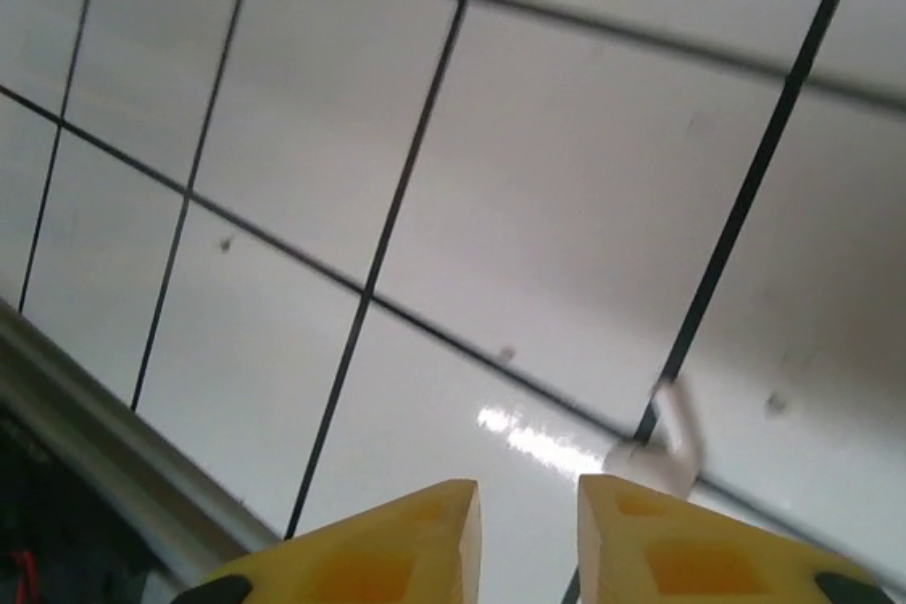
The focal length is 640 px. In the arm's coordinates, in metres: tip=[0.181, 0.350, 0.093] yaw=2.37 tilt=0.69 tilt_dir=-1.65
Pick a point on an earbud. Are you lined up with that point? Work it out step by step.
Earbud: at (671, 438)
Spot straight below the gripper: (674, 420)
Error right in the image ≈ -0.002 m
Error up in the image ≈ -0.005 m
Image right, in the arm's axes = (cos(yaw), sin(yaw)) = (cos(2.37), sin(2.37)) = (-0.717, 0.697)
Image up, in the arm's axes = (-sin(yaw), cos(yaw)) = (-0.697, -0.717)
Move = error right × image right + error up × image up = -0.002 × (-0.717, 0.697) + (-0.005) × (-0.697, -0.717) = (0.005, 0.002) m
Goal = tip + move = (0.181, 0.350) + (0.005, 0.002) = (0.186, 0.352) m
Length of the move = √(0.005² + 0.002²) = 0.005 m
Lined up (within 0.02 m)? 0.005 < 0.02, so yes
